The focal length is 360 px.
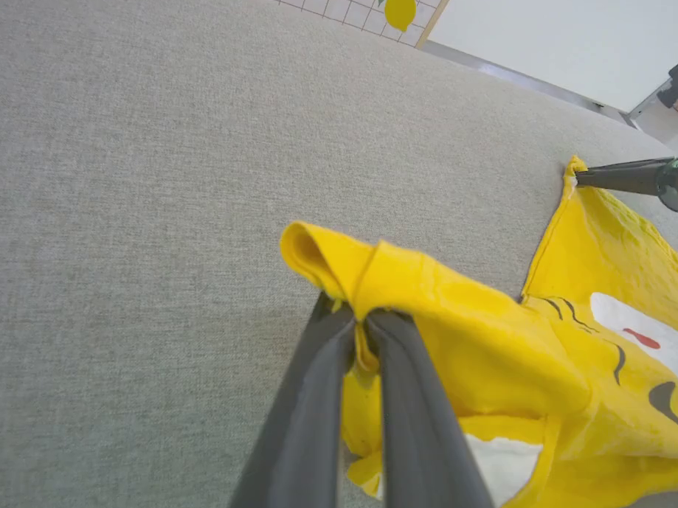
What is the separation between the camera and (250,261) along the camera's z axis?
0.18 meters

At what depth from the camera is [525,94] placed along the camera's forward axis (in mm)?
419

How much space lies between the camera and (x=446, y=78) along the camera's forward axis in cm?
35.1

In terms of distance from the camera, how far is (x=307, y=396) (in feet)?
0.21

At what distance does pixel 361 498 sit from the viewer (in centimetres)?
15.1

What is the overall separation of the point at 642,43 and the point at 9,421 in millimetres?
1749

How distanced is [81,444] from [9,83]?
0.593 ft

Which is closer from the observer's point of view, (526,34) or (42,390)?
(42,390)

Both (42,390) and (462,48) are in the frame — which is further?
(462,48)

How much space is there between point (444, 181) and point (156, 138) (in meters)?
0.19

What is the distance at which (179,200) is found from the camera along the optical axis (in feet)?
0.59

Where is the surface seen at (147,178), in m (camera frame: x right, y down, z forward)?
(-0.096, -0.038, 0.179)

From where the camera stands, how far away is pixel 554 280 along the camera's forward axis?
0.811 ft

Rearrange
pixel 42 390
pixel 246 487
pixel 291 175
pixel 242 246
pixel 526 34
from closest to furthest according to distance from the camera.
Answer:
pixel 246 487
pixel 42 390
pixel 242 246
pixel 291 175
pixel 526 34

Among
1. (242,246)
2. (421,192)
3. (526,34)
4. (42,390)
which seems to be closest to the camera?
(42,390)

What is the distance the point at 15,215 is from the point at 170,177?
0.07 m

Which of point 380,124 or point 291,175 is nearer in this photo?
point 291,175

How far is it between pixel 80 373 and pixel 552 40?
146.4 cm

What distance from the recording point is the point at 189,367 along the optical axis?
0.494ft

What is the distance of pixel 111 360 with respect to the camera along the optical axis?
0.466 feet

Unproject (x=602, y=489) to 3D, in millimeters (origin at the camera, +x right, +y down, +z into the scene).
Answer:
(144, 130, 190)

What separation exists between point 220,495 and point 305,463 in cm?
11.0

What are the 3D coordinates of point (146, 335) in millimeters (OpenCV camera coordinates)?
(-79, 34, 150)
